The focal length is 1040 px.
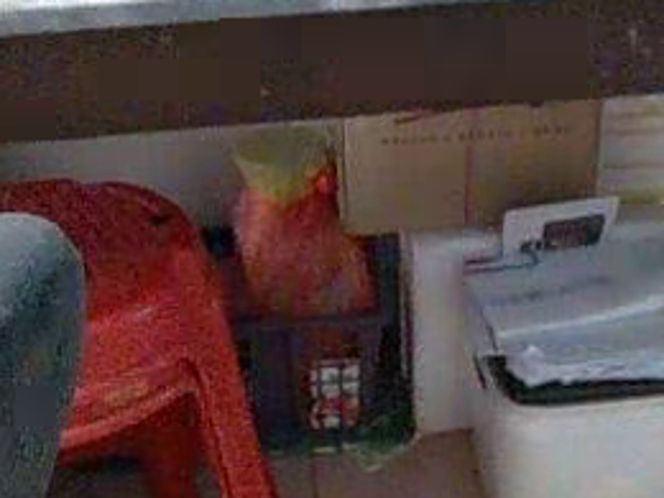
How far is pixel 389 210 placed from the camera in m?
1.226

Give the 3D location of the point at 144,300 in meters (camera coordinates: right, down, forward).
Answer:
(-0.148, 0.040, 0.824)

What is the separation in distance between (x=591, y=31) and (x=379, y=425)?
775mm

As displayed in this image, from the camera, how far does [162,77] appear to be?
0.665 meters

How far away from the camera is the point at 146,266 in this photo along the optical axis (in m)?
0.857

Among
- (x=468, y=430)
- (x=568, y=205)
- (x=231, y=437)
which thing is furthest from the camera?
(x=468, y=430)

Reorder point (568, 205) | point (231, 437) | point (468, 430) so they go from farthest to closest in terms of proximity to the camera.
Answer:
point (468, 430)
point (568, 205)
point (231, 437)

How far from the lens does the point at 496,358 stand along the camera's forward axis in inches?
42.59

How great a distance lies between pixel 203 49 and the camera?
657 millimetres

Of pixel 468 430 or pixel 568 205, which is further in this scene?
pixel 468 430

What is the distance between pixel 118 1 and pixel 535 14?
0.264 meters

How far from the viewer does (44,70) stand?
2.160 ft

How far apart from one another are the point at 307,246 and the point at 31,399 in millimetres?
1174

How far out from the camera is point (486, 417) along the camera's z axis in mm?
1138

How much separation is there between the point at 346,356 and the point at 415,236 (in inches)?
7.24

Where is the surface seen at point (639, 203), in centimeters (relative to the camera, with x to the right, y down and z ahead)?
(38.4, -5.8, 128.1)

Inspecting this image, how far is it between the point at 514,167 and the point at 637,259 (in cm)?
17.6

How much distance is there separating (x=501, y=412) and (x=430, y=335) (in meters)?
0.203

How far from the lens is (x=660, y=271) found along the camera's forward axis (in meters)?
1.158

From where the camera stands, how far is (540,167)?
4.022ft

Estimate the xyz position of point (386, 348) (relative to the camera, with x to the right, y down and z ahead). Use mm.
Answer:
(72, 128, 1347)
